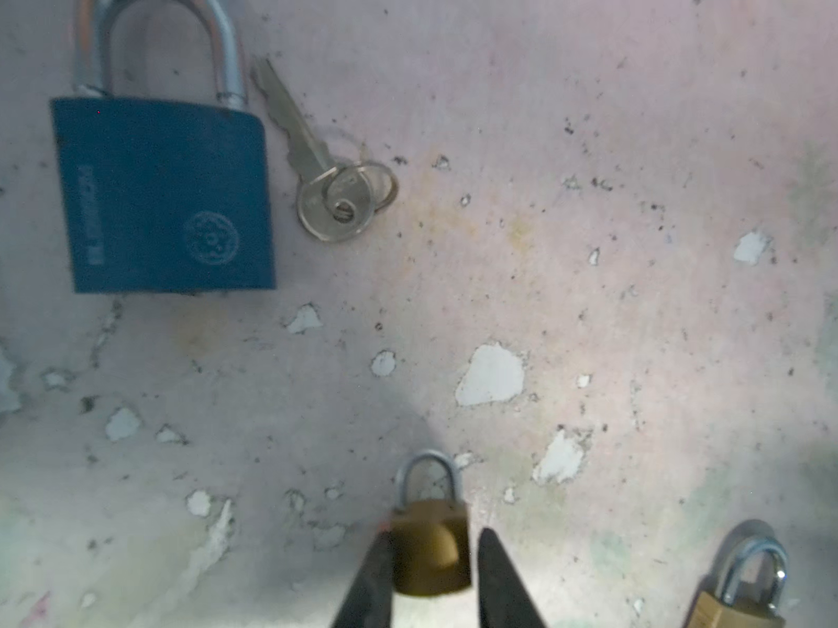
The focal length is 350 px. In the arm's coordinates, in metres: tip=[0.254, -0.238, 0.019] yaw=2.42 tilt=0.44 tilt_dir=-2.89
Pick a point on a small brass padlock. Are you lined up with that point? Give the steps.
Small brass padlock: pixel (430, 548)
Spot straight below the gripper: (428, 547)
Gap right in the picture ≈ -0.001 m
Gap up in the picture ≈ 0.004 m
Picture right, in the arm's axes = (cos(yaw), sin(yaw)) = (cos(2.42), sin(2.42)) = (-0.751, 0.661)
Picture up, in the arm's axes = (-sin(yaw), cos(yaw)) = (-0.661, -0.751)
Move = gap right · picture right + gap up · picture up = -0.001 · (-0.751, 0.661) + 0.004 · (-0.661, -0.751) = (-0.002, -0.004) m
New position = tip + move = (0.254, -0.238) + (-0.002, -0.004) = (0.252, -0.242) m
Distance to move = √((-0.002)² + (-0.004)²) = 0.004 m
Lined up (within 0.02 m)? 0.004 < 0.02, so yes
